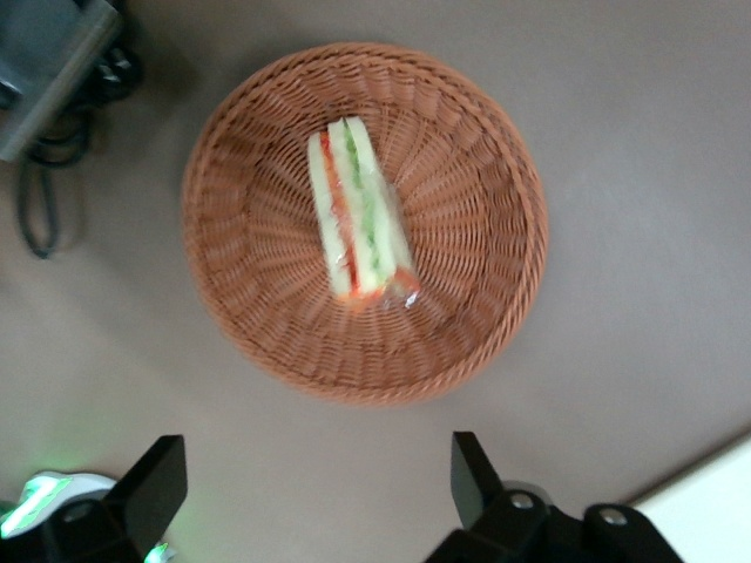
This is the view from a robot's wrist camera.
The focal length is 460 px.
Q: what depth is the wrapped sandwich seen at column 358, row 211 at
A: Roughly 31.2cm from the viewpoint.
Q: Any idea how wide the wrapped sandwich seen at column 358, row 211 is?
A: It's about 5.5cm across.
